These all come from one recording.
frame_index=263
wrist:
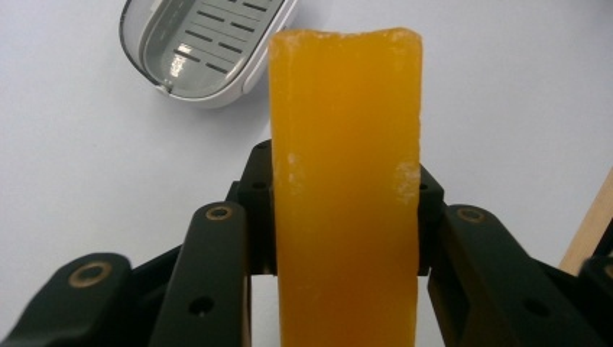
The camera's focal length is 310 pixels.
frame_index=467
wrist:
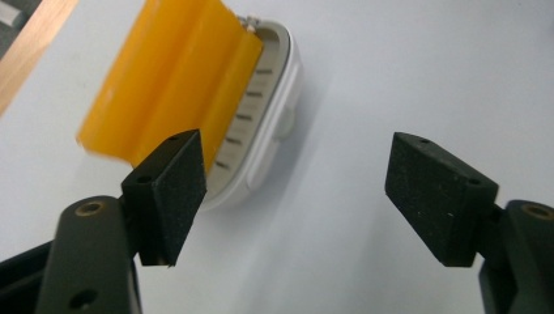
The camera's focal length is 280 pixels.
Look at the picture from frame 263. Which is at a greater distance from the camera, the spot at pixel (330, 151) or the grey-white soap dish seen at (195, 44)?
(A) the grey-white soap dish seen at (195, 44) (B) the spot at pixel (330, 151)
A
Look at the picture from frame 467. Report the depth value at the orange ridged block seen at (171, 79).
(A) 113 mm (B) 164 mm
B
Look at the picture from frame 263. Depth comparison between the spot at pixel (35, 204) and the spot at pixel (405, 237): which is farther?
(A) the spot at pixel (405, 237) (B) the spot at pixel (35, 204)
B
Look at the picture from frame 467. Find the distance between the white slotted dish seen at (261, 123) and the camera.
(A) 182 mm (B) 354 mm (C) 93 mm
A
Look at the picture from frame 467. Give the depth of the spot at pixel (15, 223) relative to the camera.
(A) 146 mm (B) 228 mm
B
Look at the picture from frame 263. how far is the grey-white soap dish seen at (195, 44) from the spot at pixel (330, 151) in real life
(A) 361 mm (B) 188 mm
B
